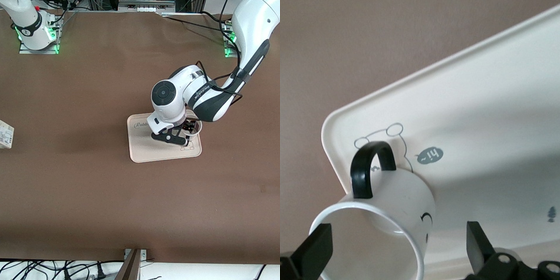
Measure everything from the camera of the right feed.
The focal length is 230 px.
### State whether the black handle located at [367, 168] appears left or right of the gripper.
left

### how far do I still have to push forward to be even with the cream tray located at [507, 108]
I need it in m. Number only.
0.05

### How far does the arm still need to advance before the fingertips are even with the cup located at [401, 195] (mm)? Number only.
26

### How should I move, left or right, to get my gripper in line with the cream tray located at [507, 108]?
right

